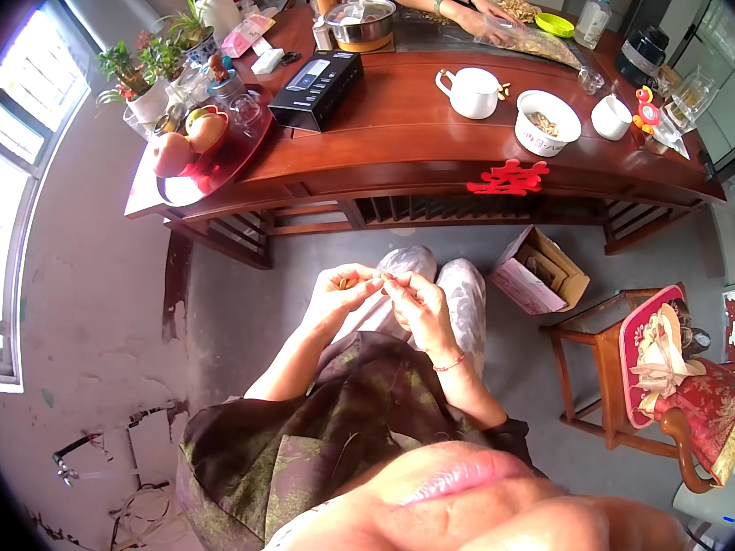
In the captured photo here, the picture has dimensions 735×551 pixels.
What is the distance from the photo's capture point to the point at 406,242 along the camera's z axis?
3.743 feet

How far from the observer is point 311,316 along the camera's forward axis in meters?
0.38

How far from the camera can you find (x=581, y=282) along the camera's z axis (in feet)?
2.47

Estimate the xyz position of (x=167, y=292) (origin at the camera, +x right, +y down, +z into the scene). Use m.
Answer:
(-0.940, 0.082, 1.082)

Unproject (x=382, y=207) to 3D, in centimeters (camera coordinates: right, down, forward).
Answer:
(5.2, -24.0, 97.3)

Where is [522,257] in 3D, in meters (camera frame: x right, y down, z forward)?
(0.540, -0.064, 0.881)

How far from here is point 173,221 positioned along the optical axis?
2.060 feet

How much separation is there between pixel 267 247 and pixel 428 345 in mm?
990

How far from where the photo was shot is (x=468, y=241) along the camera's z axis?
3.677 feet

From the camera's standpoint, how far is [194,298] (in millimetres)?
1223

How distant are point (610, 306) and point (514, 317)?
0.46m

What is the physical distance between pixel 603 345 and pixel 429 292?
0.62 m

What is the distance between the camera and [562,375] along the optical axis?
82.5 cm

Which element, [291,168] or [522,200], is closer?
[291,168]

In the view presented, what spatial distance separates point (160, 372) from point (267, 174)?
3.436ft

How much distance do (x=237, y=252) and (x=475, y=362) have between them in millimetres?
886

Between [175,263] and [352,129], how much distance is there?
1.17 metres

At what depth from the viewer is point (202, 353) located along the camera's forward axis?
1.16 meters

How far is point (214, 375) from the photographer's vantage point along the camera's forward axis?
44.05 inches

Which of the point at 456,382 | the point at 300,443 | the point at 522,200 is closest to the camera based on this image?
the point at 300,443

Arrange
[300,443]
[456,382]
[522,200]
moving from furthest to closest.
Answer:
[522,200] → [456,382] → [300,443]
